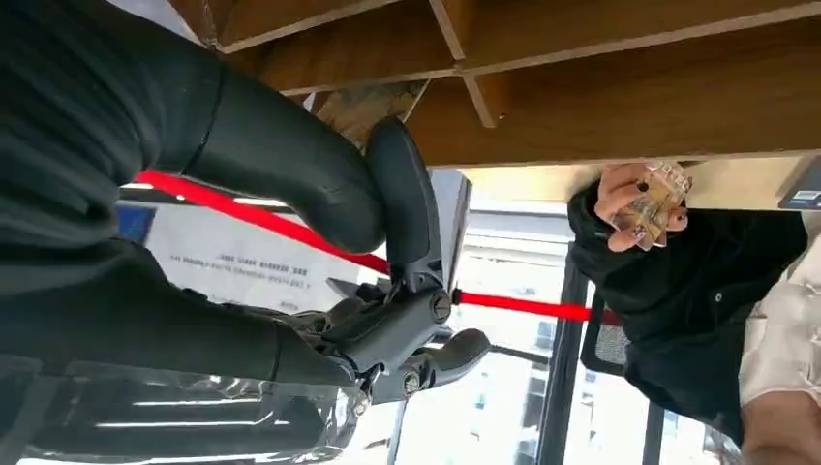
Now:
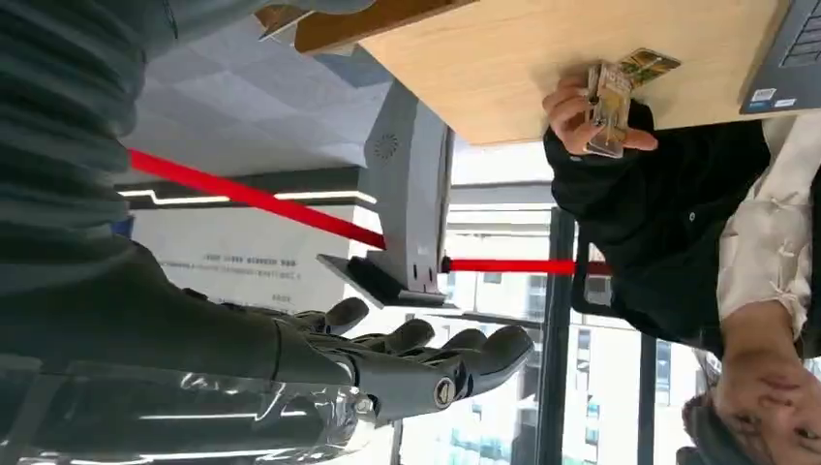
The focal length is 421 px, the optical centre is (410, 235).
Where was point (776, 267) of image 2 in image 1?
[807, 357]
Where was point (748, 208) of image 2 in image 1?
[780, 291]
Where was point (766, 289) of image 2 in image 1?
[793, 378]
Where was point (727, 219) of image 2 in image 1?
[756, 301]
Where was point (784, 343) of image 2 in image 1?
[811, 439]
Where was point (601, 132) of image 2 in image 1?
[630, 219]
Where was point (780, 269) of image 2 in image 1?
[811, 359]
